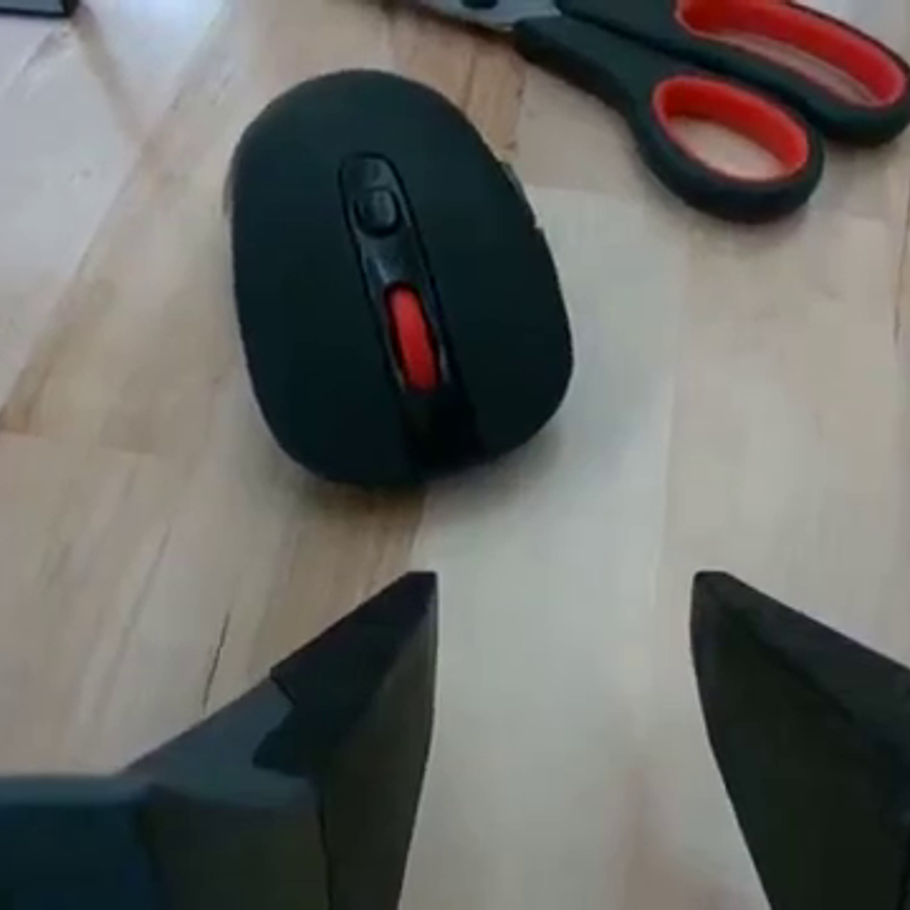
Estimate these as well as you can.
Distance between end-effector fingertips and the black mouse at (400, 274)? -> 69mm
